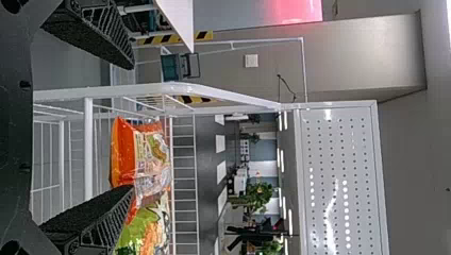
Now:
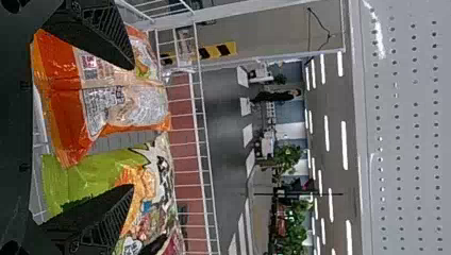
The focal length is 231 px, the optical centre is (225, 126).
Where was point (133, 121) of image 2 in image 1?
[155, 191]
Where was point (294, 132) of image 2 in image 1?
[266, 170]
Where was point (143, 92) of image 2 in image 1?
[163, 173]
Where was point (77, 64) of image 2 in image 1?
[135, 166]
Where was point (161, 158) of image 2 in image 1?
[164, 213]
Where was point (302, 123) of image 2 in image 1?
[274, 162]
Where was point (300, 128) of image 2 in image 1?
[272, 166]
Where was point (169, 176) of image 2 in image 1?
[169, 227]
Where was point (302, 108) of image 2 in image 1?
[275, 147]
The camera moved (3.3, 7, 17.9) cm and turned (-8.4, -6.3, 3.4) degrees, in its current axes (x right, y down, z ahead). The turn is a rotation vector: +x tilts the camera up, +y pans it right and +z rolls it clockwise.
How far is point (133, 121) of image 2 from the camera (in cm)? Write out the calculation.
In image 1: (155, 191)
Lens distortion: small
Corrected for the turn = (155, 191) rotated by (8.4, 6.3, -3.4) degrees = (186, 158)
Disparity in x = 186 − 133 = 53 px
Pixels from centre = 186 − 225 = -39 px
Depth = (focal length × move right − pixels from centre × move ahead) / disparity = (231 × 3.3 − (-39) × 17.9) / 53 = (762.3 − (-698.1)) / 53 = 1460.4 / 53 = 27.6 cm
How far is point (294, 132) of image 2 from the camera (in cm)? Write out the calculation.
In image 1: (266, 170)
Lens distortion: small
Corrected for the turn = (266, 170) rotated by (8.4, 6.3, -3.4) degrees = (294, 133)
Disparity in y = 133 − 132 = 1 px, too small to triangulate
Depth ≈ 1108.9 cm
